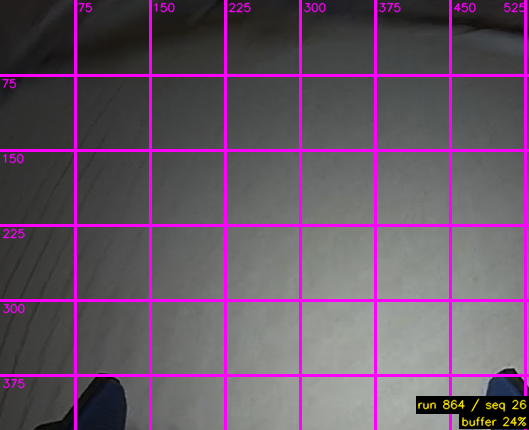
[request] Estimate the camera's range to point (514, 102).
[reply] 228 millimeters
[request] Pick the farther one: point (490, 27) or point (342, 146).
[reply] Point (490, 27)
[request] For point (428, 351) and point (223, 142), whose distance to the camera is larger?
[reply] Point (223, 142)
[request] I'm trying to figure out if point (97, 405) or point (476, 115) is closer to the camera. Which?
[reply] Point (97, 405)
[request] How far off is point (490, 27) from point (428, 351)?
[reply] 324 millimeters
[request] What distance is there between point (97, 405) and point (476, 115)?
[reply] 229 millimeters
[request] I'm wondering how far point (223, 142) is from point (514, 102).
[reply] 175 millimeters
